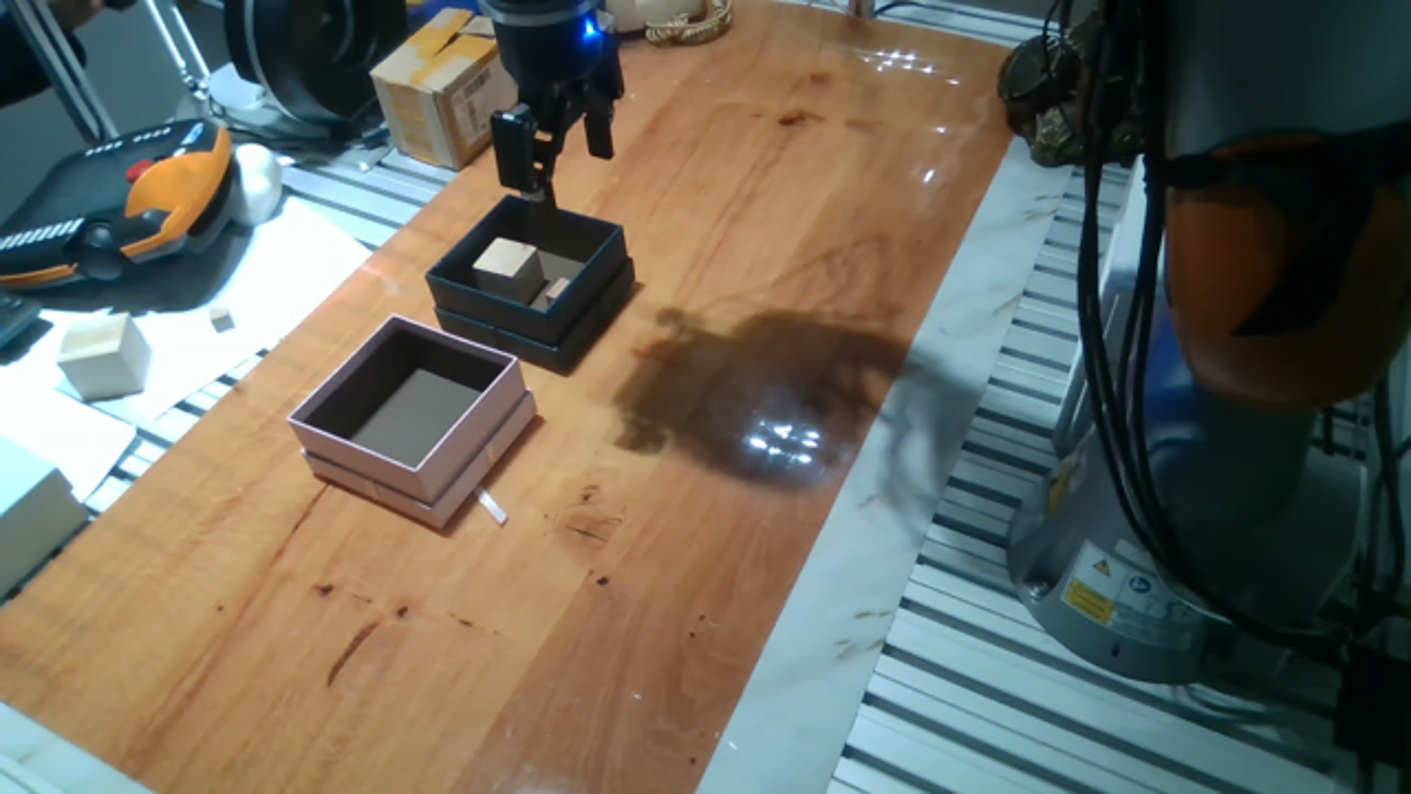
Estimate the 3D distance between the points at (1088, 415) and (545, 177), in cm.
43.4
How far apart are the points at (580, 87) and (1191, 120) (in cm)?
44.6
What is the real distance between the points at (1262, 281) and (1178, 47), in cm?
11.7
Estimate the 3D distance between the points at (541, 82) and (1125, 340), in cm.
45.0
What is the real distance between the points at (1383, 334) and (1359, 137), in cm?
9.4
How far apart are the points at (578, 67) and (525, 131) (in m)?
0.059
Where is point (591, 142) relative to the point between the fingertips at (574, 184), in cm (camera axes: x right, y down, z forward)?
1.3, -3.9, 1.8
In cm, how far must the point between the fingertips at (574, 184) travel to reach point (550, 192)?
5.5
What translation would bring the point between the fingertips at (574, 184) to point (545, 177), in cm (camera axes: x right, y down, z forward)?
-1.3, 0.9, -6.7
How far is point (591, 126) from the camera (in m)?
0.842
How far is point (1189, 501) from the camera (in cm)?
65.4
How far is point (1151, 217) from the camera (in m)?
0.524
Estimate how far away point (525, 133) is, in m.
0.728
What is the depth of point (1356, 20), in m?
0.430
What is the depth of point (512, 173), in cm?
75.9
